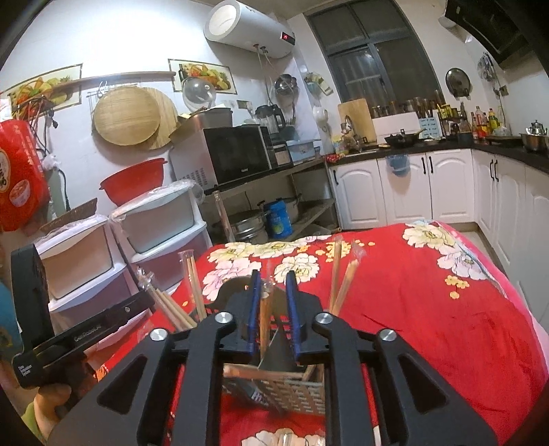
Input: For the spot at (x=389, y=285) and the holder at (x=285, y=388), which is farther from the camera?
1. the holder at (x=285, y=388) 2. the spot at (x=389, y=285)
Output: 2
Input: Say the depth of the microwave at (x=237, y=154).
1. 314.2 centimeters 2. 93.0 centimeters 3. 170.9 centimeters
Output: 2
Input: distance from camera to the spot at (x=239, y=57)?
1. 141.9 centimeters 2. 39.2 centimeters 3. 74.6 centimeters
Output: 1
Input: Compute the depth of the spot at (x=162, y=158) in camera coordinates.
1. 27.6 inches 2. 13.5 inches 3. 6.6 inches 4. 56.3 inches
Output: 1
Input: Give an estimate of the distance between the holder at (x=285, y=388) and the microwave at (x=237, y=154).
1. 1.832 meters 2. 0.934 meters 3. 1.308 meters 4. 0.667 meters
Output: 2
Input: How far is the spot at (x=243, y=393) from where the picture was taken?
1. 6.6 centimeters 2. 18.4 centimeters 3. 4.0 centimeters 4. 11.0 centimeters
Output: 2
